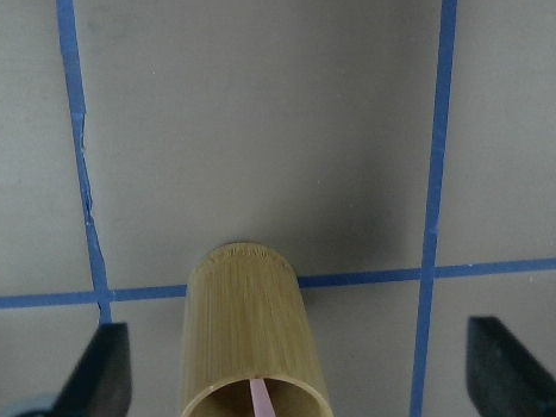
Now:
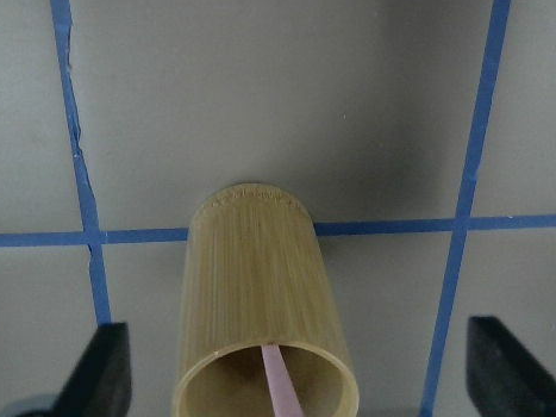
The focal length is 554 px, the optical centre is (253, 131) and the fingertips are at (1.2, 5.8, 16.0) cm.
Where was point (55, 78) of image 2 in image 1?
[71, 157]
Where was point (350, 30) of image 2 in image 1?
[319, 110]
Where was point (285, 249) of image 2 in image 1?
[269, 297]
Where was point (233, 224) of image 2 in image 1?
[225, 278]
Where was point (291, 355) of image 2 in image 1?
[278, 393]
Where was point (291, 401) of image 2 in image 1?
out of view
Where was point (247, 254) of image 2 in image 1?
[236, 303]
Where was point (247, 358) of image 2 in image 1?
[239, 397]
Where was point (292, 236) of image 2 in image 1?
[276, 286]
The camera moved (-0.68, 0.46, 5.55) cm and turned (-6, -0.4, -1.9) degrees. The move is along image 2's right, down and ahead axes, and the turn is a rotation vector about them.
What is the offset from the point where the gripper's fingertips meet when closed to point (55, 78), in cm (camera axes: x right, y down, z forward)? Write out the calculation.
Match in image 1: (71, 157)
Lens distortion: small
Without the rotation = (71, 157) rotated by (6, 0.4, 1.9) degrees = (75, 93)
Shift in x = 75 - 55 = 20 px
Pixels from centre = 75 - 253 = -178 px
Depth = (focal length * move right - pixels from centre * move ahead) / shift = (554 * (-0.68) - (-178) * 5.55) / 20 = (-376.72 - (-987.9)) / 20 = 611.18 / 20 = 30.6 cm
Right of the camera = (x - centre x) * depth / focal length = (55 - 253) * 30.6 / 554 = -10.9 cm
Down from the camera = (y - centre y) * depth / focal length = (78 - 131) * 30.6 / 554 = -2.9 cm
Offset = (right, down, depth) - fingertips = (-10.9, -2.9, 30.6) - (1.2, 5.8, 16.0) = (-12.1, -8.7, 14.6) cm
Is that point where the fingertips would close? no
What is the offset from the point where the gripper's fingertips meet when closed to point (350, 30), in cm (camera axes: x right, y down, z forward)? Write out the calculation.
Match in image 1: (319, 110)
Lens distortion: small
Without the rotation = (319, 110) rotated by (6, 0.4, 1.9) degrees = (325, 54)
Shift in x = 325 - 350 = -25 px
Pixels from centre = 325 - 253 = 72 px
Depth = (focal length * move right - pixels from centre * move ahead) / shift = (554 * (-0.68) - 72 * 5.55) / (-25) = (-376.72 - 399.6) / (-25) = -776.32 / (-25) = 31.1 cm
Right of the camera = (x - centre x) * depth / focal length = (350 - 253) * 31.1 / 554 = 5.4 cm
Down from the camera = (y - centre y) * depth / focal length = (30 - 131) * 31.1 / 554 = -5.7 cm
Offset = (right, down, depth) - fingertips = (5.4, -5.7, 31.1) - (1.2, 5.8, 16.0) = (4.2, -11.5, 15.1) cm
Is that point where the fingertips would close? no
